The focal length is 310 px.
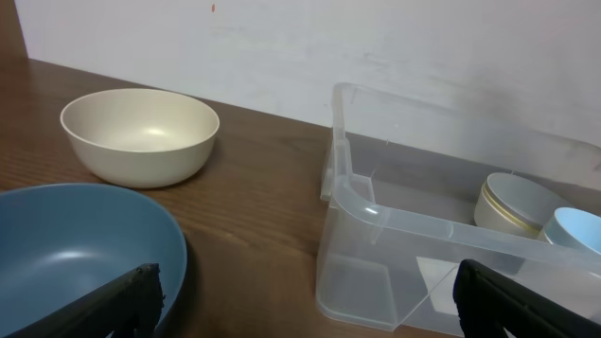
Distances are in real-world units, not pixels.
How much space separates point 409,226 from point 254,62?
0.45 meters

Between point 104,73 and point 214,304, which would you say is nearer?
point 214,304

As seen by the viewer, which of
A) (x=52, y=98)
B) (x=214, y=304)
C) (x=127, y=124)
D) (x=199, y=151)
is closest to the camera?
(x=214, y=304)

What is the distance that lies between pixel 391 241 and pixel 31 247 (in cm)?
28.0

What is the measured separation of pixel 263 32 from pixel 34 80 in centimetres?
38.6

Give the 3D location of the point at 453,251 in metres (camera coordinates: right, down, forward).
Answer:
(0.096, 0.051, 0.190)

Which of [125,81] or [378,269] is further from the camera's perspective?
[125,81]

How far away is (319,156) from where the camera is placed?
500 millimetres

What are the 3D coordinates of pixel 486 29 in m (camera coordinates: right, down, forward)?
(0.299, -0.224, 0.488)

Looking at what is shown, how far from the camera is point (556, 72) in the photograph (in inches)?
20.20

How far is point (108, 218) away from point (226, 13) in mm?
387

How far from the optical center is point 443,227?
18.4 centimetres

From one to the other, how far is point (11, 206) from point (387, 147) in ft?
1.32

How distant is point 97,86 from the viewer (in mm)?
540

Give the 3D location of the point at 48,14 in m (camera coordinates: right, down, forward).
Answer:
(-0.439, -0.269, 0.532)

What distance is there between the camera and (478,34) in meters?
0.49

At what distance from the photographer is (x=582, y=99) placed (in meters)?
0.53

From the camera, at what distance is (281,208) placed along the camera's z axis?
372 millimetres

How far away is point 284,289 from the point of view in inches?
10.94

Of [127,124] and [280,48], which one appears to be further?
[280,48]

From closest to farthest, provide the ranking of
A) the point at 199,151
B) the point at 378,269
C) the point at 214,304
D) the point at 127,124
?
1. the point at 378,269
2. the point at 214,304
3. the point at 199,151
4. the point at 127,124

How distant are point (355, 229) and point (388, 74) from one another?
42.0 centimetres

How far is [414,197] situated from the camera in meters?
0.45
